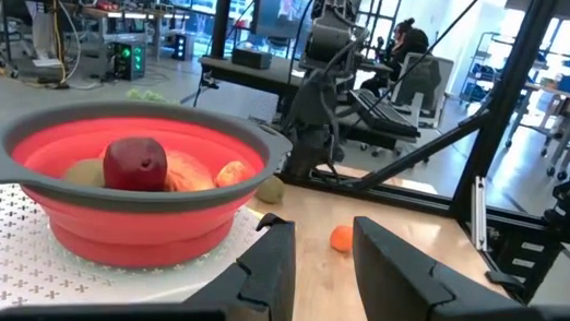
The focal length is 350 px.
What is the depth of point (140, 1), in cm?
506.9
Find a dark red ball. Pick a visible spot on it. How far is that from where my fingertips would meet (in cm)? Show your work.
Where the fingertips would meet: pixel (321, 229), depth: about 11.0 cm
Dark red ball: pixel (135, 164), depth: about 24.2 cm
Forward = object depth - fingertip depth = 24.2 - 11.0 = 13.2 cm
Right of the fingertips: about -11.5 cm
Down from the fingertips: about -2.1 cm
Straight-line distance = sqrt(forward^2 + right^2 + down^2) = sqrt(13.2^2 + (-11.5)^2 + (-2.1)^2) = 17.6 cm
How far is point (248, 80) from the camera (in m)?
1.19
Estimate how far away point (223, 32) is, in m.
1.26
